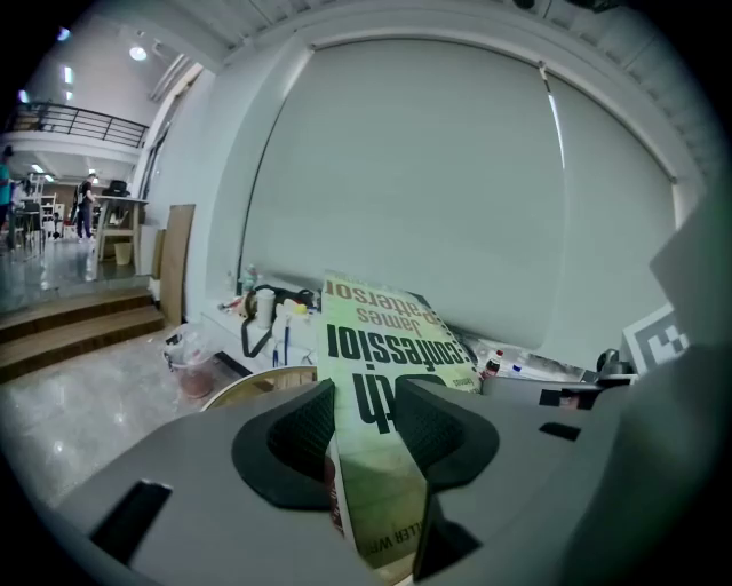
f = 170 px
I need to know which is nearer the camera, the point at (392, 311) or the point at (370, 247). The point at (392, 311)
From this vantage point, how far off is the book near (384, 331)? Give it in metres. 0.141 m
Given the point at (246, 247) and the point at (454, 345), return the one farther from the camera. The point at (246, 247)
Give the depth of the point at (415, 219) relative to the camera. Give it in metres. 0.674 m
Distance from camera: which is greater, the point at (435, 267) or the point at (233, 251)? The point at (233, 251)
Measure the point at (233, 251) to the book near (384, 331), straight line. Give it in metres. 1.271 m
